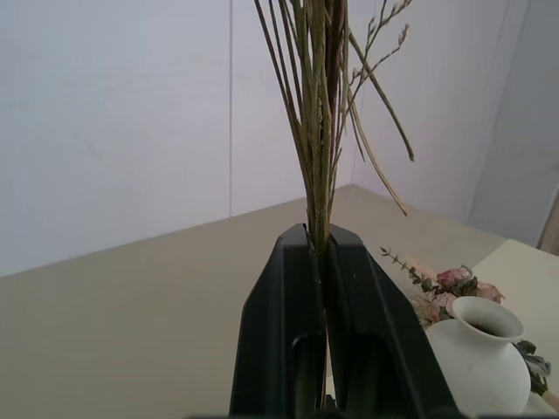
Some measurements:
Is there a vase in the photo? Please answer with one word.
Yes
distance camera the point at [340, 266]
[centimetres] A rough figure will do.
7 cm.
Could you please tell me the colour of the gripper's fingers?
The gripper's fingers are black.
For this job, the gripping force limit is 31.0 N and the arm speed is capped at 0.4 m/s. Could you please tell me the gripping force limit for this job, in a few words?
31.0 N
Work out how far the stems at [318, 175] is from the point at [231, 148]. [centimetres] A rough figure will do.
63 cm.
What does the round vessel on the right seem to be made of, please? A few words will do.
Glazed ceramic, it seems
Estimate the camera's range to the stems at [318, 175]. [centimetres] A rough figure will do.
8 cm.
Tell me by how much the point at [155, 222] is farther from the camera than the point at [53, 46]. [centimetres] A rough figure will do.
18 cm.
